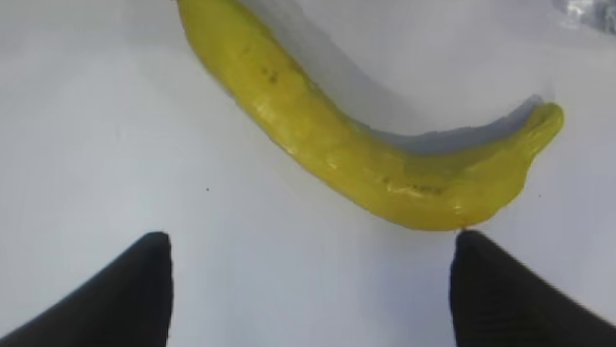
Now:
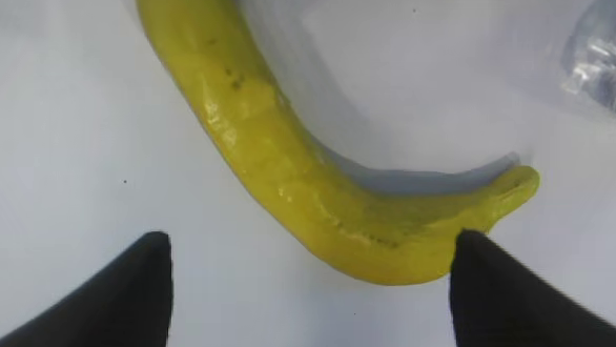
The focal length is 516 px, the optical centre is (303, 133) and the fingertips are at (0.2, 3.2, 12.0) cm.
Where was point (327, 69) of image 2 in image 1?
[348, 58]
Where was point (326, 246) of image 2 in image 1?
[379, 203]
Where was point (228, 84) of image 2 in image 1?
[266, 80]
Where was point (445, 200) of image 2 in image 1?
[480, 148]
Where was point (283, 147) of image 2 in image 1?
[321, 122]
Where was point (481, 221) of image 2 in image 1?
[518, 158]
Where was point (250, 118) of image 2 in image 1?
[289, 103]
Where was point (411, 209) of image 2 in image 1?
[450, 161]
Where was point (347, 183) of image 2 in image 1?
[384, 146]
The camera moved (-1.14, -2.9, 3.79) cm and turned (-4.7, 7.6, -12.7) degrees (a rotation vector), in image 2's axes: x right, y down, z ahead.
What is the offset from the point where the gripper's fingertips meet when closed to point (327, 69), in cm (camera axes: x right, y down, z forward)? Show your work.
In image 1: (348, 58)
Lens distortion: small
With the camera's turn undone = (348, 58) rotated by (4.7, -7.6, 12.7) degrees = (300, 19)
Parallax in y = 19 - 69 = -50 px
Pixels from centre = 19 - 133 = -114 px
Depth = (focal length * move down - pixels from centre * move ahead) / parallax = (516 * (-2.9) - (-114) * 3.79) / (-50) = (-1496.4 - (-432.06)) / (-50) = -1064.34 / (-50) = 21.3 cm
Right of the camera = (x - centre x) * depth / focal length = (327 - 303) * 21.3 / 516 = 1.0 cm
Down from the camera = (y - centre y) * depth / focal length = (69 - 133) * 21.3 / 516 = -2.6 cm
Offset = (right, down, depth) - fingertips = (1.0, -2.6, 21.3) - (0.2, 3.2, 12.0) = (0.8, -5.8, 9.3) cm
Between the fingers? no
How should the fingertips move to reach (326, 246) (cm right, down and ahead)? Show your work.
In image 1: (379, 203)
Lens distortion: small
With the camera's turn undone = (379, 203) rotated by (4.7, -7.6, 12.7) degrees = (298, 167)
Parallax in y = 167 - 246 = -79 px
Pixels from centre = 167 - 133 = 34 px
Depth = (focal length * move down - pixels from centre * move ahead) / parallax = (516 * (-2.9) - 34 * 3.79) / (-79) = (-1496.4 - 128.86) / (-79) = -1625.26 / (-79) = 20.6 cm
Right of the camera = (x - centre x) * depth / focal length = (326 - 303) * 20.6 / 516 = 0.9 cm
Down from the camera = (y - centre y) * depth / focal length = (246 - 133) * 20.6 / 516 = 4.5 cm
Offset = (right, down, depth) - fingertips = (0.9, 4.5, 20.6) - (0.2, 3.2, 12.0) = (0.7, 1.3, 8.6) cm
Between the fingers? no
